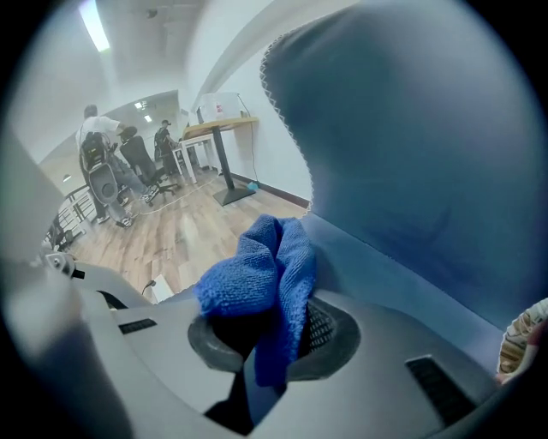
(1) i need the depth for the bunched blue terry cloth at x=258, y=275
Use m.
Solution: Close to 0.077m.
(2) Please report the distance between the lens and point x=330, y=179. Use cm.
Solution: It's about 15.8cm away.
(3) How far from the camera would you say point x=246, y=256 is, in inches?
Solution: About 3.3in from the camera.
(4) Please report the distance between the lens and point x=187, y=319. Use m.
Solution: About 0.047m from the camera.
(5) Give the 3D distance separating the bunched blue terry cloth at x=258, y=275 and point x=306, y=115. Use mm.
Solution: approx 164mm
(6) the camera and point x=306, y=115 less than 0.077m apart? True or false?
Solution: False.
